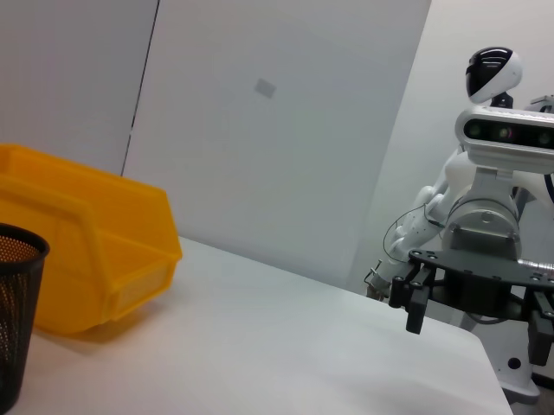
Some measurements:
does the camera sit more than 40 cm from the point at (216,239)
Options: Yes | No
Answer:
Yes
Give the depth of the point at (323,239) relative to the camera.
Options: 82.9 cm | 151.3 cm
Answer:
82.9 cm
Which has more distance from the camera: the point at (290,245) or the point at (428,129)?
Options: the point at (290,245) | the point at (428,129)
Answer:
the point at (428,129)
Find the distance between the point at (340,207) and the camera.
Options: 296.8 cm | 193.1 cm | 125.6 cm | 81.7 cm
Answer:
81.7 cm
Check whether the point at (531,28) lies at a greater depth than the point at (268,245).
Options: Yes | No
Answer:
Yes
Checking: how far is the point at (268,245) from the point at (323,239)?
Options: 19.2 cm | 8.8 cm
Answer:
8.8 cm
